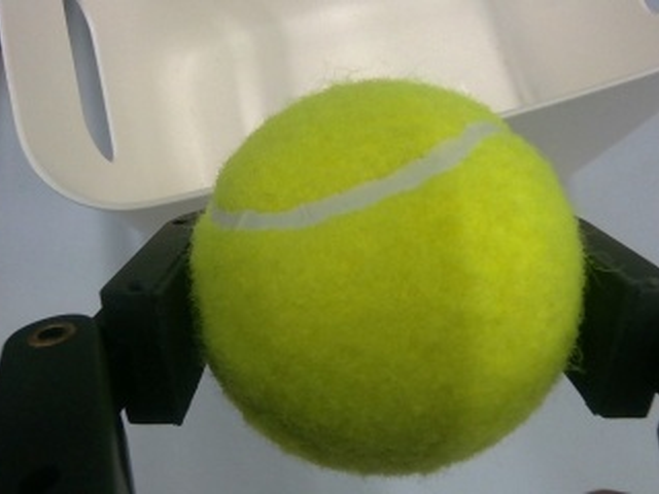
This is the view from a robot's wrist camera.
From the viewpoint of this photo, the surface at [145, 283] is 7.3 centimeters away.
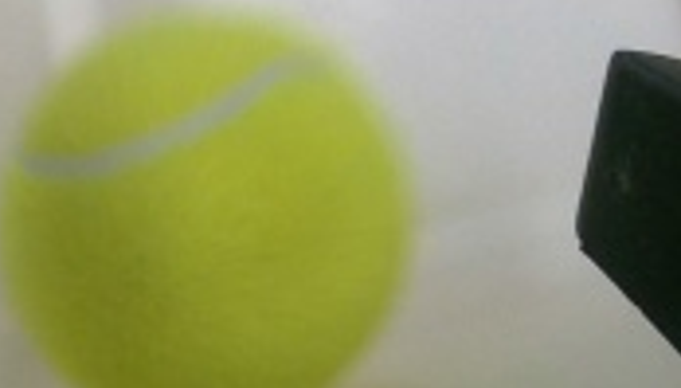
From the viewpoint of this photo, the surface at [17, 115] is 21.7 centimeters away.
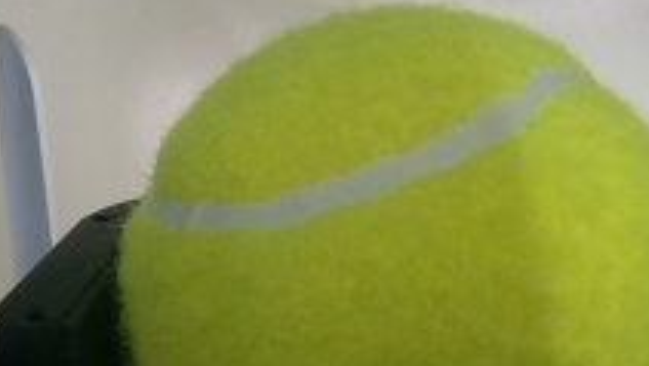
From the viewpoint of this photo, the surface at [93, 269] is 8.2 centimeters away.
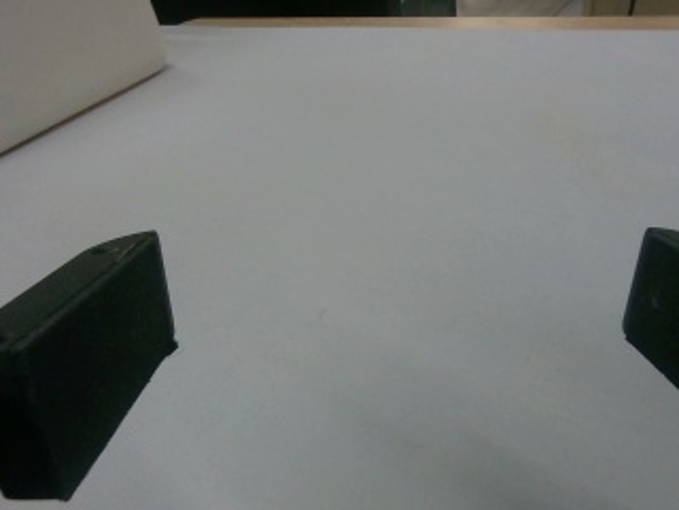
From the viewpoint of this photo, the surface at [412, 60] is 37.7 centimeters away.
